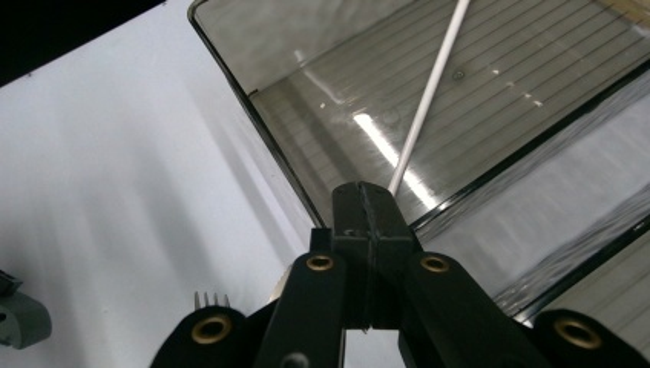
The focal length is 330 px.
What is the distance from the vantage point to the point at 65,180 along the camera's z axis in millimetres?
238

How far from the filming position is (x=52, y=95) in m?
0.272

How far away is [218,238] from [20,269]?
13.6 cm

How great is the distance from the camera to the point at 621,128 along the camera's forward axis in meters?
0.190

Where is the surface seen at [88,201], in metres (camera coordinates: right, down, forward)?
(-0.163, 0.012, 0.228)

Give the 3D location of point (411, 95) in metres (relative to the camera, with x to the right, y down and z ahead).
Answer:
(0.057, -0.058, 0.219)

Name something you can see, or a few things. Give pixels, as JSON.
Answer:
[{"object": "bin", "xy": [246, 92]}]

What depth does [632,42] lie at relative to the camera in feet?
0.687

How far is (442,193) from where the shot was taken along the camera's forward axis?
0.623ft

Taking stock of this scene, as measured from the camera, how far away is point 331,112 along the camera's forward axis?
223mm

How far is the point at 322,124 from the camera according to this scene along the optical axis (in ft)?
0.725

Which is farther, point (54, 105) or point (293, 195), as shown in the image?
point (54, 105)

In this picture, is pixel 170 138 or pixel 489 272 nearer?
pixel 489 272

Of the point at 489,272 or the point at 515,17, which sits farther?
the point at 515,17

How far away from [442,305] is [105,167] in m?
0.252

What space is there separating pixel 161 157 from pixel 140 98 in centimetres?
6.0

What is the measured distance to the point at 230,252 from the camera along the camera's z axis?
0.650ft

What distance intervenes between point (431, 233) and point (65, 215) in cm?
24.1
